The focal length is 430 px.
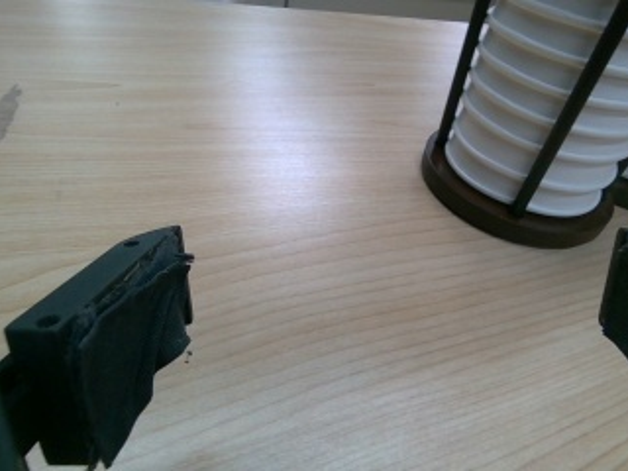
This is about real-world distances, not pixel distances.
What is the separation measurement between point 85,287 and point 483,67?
7.38 inches

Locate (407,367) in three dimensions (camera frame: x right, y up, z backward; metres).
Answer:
(0.033, -0.046, -0.146)

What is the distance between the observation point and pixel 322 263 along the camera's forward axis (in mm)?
179

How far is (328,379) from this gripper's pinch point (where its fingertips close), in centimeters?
5.1

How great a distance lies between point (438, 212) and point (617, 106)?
89 mm

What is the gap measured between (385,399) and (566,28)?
15.1 cm

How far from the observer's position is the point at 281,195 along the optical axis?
0.692ft

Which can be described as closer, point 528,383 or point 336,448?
point 336,448

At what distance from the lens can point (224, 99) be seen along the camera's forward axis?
0.916ft

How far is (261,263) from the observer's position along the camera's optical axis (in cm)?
17.6

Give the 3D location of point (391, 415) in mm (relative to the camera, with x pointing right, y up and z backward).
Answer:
(25, -57, -132)

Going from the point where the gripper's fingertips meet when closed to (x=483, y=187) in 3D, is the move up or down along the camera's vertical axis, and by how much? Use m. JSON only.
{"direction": "up", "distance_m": 0.032}

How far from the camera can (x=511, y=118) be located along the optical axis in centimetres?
18.3

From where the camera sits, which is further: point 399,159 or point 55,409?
point 399,159

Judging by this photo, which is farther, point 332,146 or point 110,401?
point 332,146

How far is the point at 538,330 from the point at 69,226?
193mm

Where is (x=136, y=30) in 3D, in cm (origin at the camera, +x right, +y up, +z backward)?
(-14.0, 16.3, -35.0)

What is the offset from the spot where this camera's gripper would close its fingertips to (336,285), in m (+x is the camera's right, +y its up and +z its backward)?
(-0.010, -0.013, -0.058)

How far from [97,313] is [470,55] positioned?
7.95 inches

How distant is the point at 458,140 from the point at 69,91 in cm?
22.6

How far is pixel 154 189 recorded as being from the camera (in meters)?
0.203

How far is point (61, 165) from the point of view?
20.9 centimetres

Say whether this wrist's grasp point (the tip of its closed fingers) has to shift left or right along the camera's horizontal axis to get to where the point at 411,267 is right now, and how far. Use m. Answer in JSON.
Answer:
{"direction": "right", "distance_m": 0.023}

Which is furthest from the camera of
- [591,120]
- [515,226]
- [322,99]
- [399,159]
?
[322,99]

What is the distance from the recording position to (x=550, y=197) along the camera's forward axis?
0.192 metres

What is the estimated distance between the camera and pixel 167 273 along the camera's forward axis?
8.3 centimetres

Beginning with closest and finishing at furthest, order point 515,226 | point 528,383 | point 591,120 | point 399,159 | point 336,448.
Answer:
1. point 336,448
2. point 528,383
3. point 591,120
4. point 515,226
5. point 399,159
